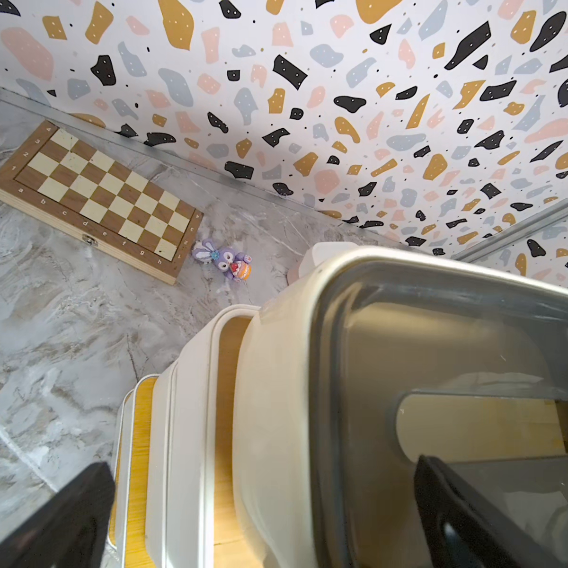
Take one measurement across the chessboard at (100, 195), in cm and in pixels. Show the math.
Physical size ≈ 12.3 cm
Edges: (79, 238), (117, 162)
Size in the image = √((117 − 79)² + (238 − 162)²) = 85 px
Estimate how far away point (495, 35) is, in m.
0.418
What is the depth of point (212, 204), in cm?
55.9
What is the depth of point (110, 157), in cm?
49.2
